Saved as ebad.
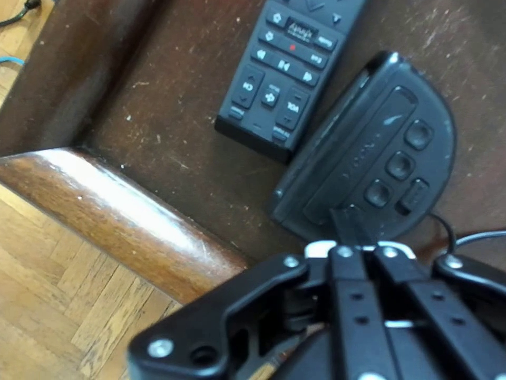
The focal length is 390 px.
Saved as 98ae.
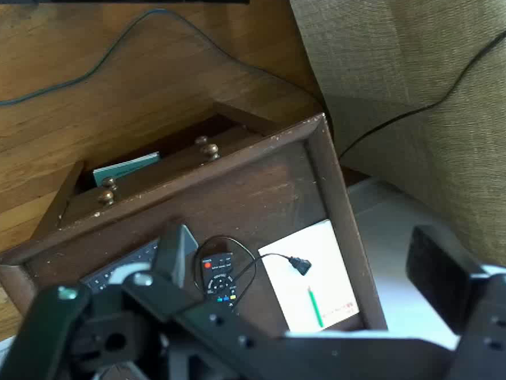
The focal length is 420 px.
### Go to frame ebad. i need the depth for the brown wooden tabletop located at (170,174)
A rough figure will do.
22 centimetres

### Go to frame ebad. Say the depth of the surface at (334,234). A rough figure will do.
15 centimetres

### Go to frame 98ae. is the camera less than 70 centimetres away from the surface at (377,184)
No

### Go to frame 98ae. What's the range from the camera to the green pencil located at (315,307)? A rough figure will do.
72 centimetres

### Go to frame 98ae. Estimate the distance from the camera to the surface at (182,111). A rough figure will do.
123 centimetres

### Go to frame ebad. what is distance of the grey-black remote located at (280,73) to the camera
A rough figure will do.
19 centimetres

